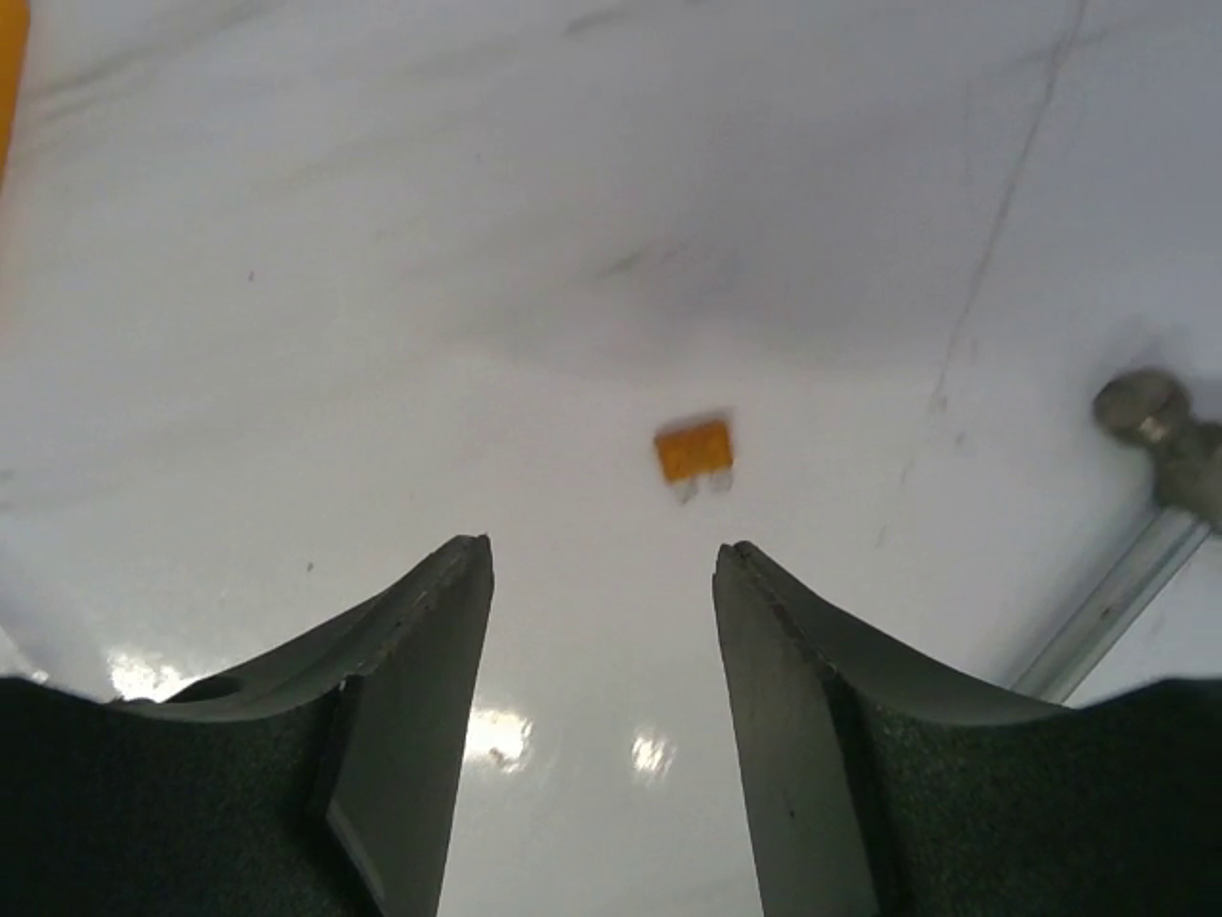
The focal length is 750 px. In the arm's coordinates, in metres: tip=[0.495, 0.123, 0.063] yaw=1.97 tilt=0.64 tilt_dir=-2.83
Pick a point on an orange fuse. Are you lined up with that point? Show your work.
Orange fuse: at (694, 447)
Where the gripper would land, going straight down: (584, 488)
Gap right in the image ≈ 0.027 m
Gap up in the image ≈ 0.010 m
Image right, in the arm's axes = (cos(yaw), sin(yaw)) = (cos(1.97), sin(1.97)) = (-0.389, 0.921)
Image up, in the arm's axes = (-sin(yaw), cos(yaw)) = (-0.921, -0.389)
Move = gap right × image right + gap up × image up = 0.027 × (-0.389, 0.921) + 0.010 × (-0.921, -0.389) = (-0.020, 0.021) m
Target = tip + move = (0.495, 0.123) + (-0.020, 0.021) = (0.475, 0.144) m
Distance to move = √((-0.020)² + 0.021²) = 0.029 m
Lined up (within 0.02 m)? 0.029 ≥ 0.02, so no
